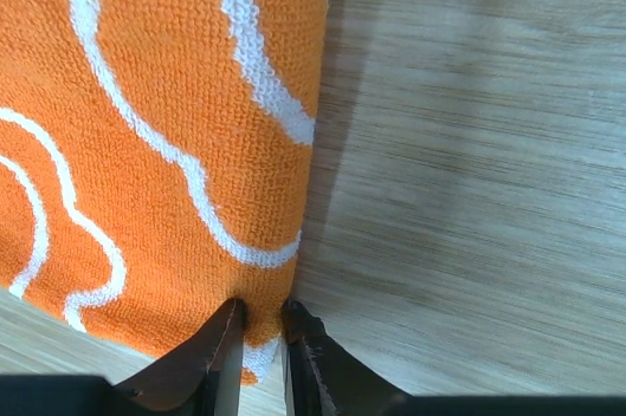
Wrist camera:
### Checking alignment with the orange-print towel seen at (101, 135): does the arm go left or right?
left

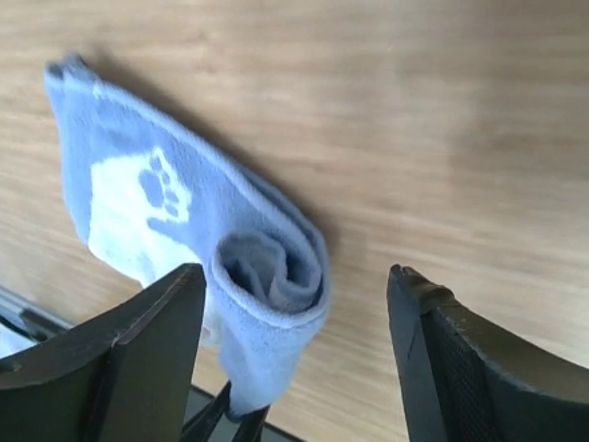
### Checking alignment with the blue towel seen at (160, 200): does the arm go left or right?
left

